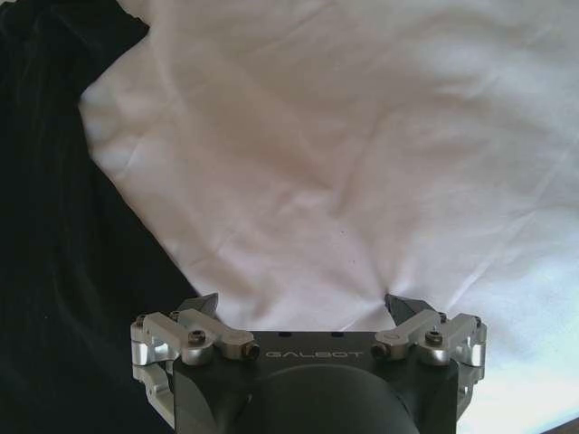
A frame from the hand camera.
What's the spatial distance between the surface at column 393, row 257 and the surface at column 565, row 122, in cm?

13.0

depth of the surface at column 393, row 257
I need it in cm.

21.7

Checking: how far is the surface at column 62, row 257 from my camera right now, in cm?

28.2

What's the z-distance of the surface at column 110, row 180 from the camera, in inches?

12.2

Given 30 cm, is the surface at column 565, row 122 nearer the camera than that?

Yes

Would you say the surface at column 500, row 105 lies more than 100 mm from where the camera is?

Yes

